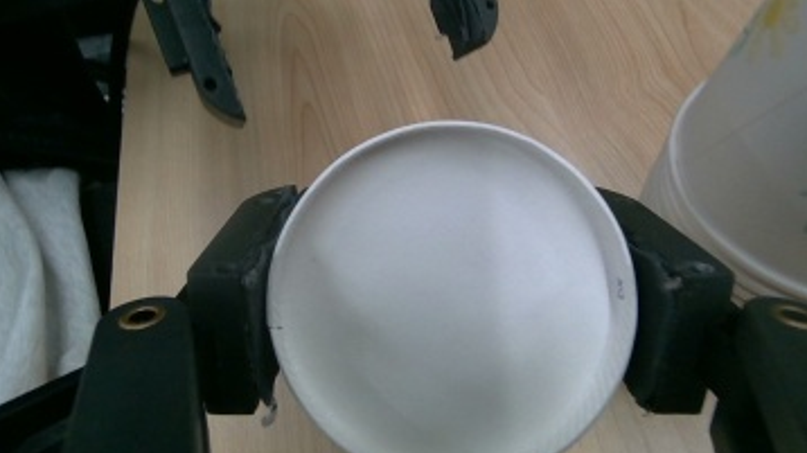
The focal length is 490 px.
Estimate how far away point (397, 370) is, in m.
0.08
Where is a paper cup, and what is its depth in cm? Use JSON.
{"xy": [451, 298], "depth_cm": 7.7}
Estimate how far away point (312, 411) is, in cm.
7.3
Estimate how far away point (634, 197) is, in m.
0.23
